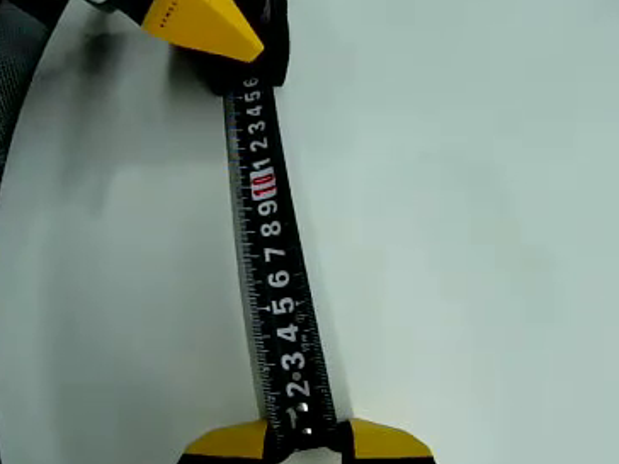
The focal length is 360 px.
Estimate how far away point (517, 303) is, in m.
0.141
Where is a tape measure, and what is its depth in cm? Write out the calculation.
Location: (288, 349)
Edges: (242, 273), (304, 261)
Span in the image = √((304 − 242)² + (273 − 261)²) = 63 px
Physical span ≈ 2.2 cm
Distance from the camera = focal length × physical span ÷ span in the image = 360 × 2.2 ÷ 63 = 12.6 cm
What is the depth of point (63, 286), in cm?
14.0
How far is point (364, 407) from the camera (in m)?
0.128
